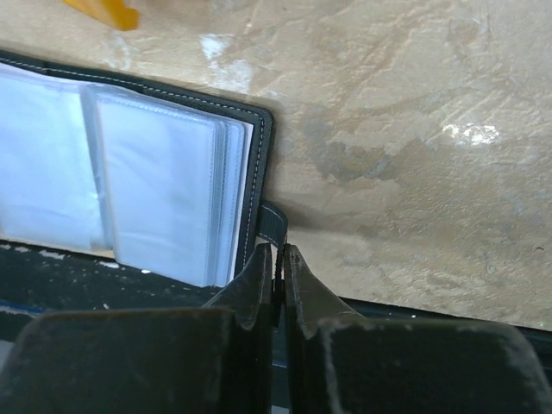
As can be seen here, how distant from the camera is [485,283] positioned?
16.1cm

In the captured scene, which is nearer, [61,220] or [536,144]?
[536,144]

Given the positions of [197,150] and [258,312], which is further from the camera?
[197,150]

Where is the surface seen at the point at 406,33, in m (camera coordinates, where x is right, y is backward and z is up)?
(0.042, -0.114, 0.061)

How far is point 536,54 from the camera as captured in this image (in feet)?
0.361

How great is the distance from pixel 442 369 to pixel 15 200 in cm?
22.7

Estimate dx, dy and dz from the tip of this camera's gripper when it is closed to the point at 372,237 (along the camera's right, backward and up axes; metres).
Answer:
(0.044, -0.011, 0.006)

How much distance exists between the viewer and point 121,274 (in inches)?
8.31

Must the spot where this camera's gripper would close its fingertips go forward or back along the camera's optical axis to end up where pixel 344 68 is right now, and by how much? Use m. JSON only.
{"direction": "back", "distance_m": 0.025}

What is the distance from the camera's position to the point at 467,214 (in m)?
0.144

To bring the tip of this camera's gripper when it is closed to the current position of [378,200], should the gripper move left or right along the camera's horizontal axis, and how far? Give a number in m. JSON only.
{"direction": "right", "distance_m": 0.044}

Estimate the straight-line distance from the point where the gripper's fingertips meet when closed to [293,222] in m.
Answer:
0.022

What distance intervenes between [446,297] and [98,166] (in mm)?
183

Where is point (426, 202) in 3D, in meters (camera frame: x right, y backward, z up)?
(0.062, -0.145, 0.004)

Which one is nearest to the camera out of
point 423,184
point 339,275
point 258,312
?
point 258,312

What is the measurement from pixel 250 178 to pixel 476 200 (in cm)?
9.6

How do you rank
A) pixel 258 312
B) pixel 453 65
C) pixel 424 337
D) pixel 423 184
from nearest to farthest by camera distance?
pixel 424 337
pixel 258 312
pixel 453 65
pixel 423 184

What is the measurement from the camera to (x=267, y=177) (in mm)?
156

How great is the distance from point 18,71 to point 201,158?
0.091 metres

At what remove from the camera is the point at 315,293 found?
3.56 inches

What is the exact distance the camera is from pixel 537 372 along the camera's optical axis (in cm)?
3.0

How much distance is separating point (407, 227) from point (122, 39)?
0.477 ft

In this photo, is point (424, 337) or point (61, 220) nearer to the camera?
point (424, 337)

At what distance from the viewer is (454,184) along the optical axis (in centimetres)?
13.9

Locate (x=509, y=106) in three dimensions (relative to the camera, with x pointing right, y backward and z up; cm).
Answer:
(8.1, -11.9, 3.8)

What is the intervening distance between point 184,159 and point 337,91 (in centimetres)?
7.1

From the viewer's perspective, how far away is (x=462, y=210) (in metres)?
0.144
